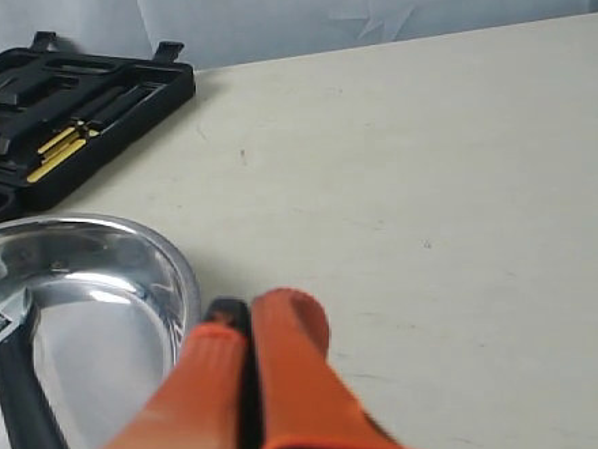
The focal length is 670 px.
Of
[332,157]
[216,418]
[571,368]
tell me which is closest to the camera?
[216,418]

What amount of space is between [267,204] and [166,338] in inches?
5.11

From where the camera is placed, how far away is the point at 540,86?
1.797ft

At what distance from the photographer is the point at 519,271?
388 millimetres

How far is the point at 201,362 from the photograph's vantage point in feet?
0.30

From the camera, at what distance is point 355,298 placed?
390 millimetres

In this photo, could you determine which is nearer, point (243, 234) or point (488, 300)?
point (488, 300)

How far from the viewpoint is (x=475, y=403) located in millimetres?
326

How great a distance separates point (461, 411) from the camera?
12.75 inches

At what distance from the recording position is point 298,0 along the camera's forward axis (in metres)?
0.70

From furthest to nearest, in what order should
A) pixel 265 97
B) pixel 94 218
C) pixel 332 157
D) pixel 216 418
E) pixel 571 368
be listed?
1. pixel 265 97
2. pixel 332 157
3. pixel 94 218
4. pixel 571 368
5. pixel 216 418

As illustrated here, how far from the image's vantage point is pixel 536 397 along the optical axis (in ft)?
1.06

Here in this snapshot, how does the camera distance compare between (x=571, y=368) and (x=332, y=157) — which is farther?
(x=332, y=157)

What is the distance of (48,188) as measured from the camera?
1.673 feet

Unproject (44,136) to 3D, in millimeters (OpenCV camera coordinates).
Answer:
(-227, -78, 580)

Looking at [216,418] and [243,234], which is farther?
[243,234]

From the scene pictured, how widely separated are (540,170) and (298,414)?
413 mm

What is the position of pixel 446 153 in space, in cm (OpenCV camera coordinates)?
(10.7, -5.2, 49.2)

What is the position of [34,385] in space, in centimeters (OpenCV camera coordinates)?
(-14.7, 8.9, 37.4)

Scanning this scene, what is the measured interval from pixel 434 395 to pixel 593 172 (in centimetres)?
20.6

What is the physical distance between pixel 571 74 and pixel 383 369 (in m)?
0.34

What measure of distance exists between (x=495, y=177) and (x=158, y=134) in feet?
0.96

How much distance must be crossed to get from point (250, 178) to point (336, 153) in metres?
0.07
